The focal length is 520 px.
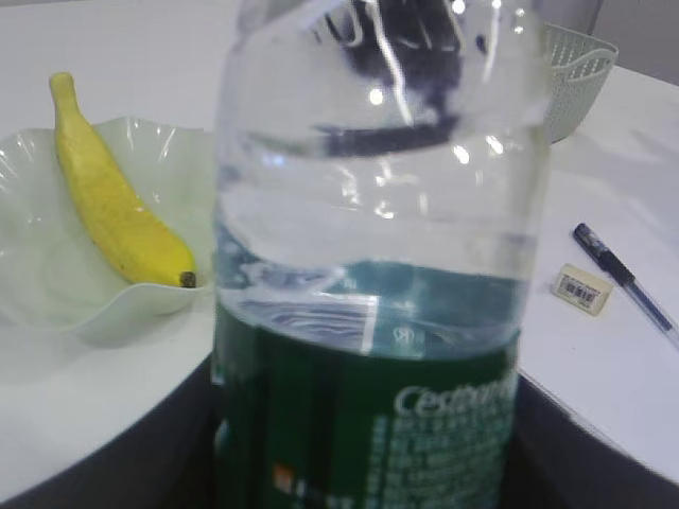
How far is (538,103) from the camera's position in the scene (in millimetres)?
501

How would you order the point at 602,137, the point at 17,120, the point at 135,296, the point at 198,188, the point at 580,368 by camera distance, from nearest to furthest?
1. the point at 135,296
2. the point at 580,368
3. the point at 198,188
4. the point at 17,120
5. the point at 602,137

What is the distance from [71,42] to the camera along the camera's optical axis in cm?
71.5

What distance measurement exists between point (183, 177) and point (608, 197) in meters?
0.367

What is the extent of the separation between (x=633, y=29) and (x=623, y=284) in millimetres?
1522

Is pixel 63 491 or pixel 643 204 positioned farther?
pixel 643 204

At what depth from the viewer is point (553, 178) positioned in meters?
0.492

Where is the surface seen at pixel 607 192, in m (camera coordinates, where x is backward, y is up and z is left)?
(-0.478, 0.041, -0.243)

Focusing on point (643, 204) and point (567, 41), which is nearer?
point (643, 204)

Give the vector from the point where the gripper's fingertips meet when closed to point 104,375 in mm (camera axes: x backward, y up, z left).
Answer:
(-160, -42, 128)

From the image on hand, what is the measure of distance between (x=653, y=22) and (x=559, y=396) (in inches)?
63.90

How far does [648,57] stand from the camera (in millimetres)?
1568

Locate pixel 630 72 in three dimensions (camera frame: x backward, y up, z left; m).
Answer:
(-0.771, 0.241, -0.425)

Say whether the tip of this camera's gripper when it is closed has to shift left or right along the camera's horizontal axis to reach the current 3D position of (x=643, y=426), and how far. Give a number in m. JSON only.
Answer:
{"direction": "right", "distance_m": 0.158}

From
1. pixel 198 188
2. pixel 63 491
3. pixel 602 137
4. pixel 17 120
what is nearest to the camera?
pixel 63 491

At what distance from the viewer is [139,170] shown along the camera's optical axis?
1.326ft

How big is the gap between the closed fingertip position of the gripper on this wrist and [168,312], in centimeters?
21.7

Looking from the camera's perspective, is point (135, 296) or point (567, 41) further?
point (567, 41)

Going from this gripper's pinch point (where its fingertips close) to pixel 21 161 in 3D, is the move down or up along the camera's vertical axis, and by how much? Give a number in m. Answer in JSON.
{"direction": "up", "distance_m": 0.085}

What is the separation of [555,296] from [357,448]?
329mm

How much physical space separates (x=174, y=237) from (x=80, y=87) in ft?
1.241

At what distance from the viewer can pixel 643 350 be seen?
1.058 feet

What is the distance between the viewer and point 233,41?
772 mm

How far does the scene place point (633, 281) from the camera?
14.54 inches

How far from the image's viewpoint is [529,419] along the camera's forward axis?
83 millimetres

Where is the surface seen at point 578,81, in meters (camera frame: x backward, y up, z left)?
(-0.492, 0.146, -0.223)

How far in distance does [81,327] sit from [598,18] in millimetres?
1830
